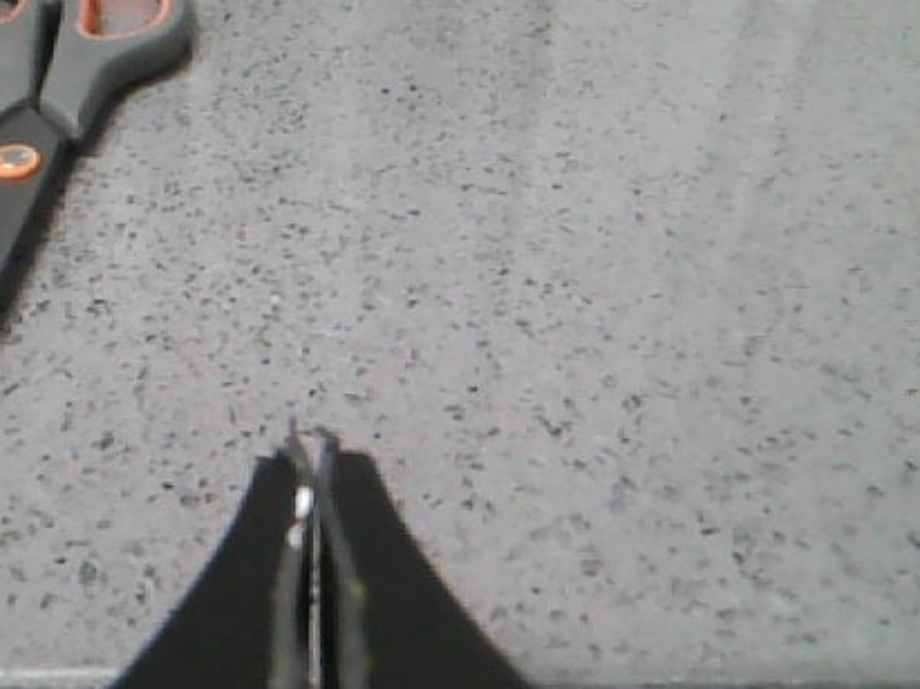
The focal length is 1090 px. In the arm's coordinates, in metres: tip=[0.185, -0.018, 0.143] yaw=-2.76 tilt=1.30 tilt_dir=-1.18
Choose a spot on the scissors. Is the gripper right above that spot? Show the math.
Scissors: at (21, 150)
Spot straight below the gripper: (330, 664)
Gap right in the picture ≈ -0.054 m
Gap up in the picture ≈ 0.098 m
Picture right, in the arm's axes = (cos(yaw), sin(yaw)) = (cos(-2.76), sin(-2.76)) = (-0.928, -0.372)
Picture up, in the arm's axes = (-sin(yaw), cos(yaw)) = (0.372, -0.928)
Move = gap right * picture right + gap up * picture up = -0.054 * (-0.928, -0.372) + 0.098 * (0.372, -0.928) = (0.087, -0.071) m
Target = tip + move = (0.185, -0.018) + (0.087, -0.071) = (0.272, -0.089) m
Length of the move = sqrt(0.087^2 + (-0.071)^2) = 0.112 m
Lined up (within 0.02 m)? 0.112 >= 0.02, so no
